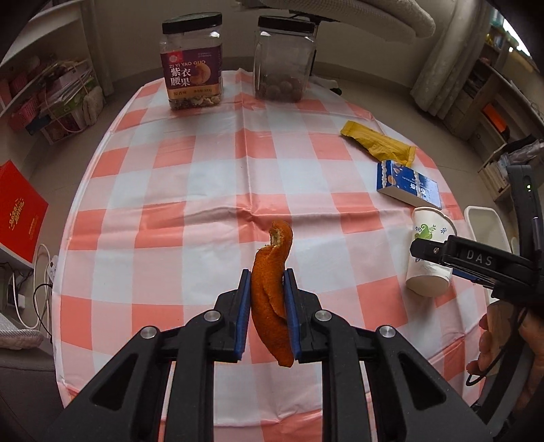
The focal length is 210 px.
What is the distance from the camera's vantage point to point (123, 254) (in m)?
0.18

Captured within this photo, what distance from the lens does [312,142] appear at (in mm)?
277

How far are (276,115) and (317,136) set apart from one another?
74 mm

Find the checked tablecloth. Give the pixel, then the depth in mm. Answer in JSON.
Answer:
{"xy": [203, 190], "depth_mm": 224}

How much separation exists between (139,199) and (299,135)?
0.23 m

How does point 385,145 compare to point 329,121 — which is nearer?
point 385,145

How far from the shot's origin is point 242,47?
833mm

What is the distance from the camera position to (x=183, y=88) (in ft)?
0.87

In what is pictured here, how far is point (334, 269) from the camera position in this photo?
0.643 feet

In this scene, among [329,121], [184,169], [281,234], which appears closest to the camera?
[281,234]

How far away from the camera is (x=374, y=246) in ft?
0.69

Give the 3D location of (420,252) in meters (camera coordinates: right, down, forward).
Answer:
(0.143, 0.025, 0.156)

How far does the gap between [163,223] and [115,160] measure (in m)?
0.15

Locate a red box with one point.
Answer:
(20, 211)

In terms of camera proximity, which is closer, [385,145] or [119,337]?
[119,337]

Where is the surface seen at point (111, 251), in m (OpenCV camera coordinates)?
(-0.169, 0.028, 0.180)

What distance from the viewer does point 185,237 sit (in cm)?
19.7

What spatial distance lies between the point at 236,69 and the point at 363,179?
112.1 cm

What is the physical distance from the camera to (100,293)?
0.515 ft
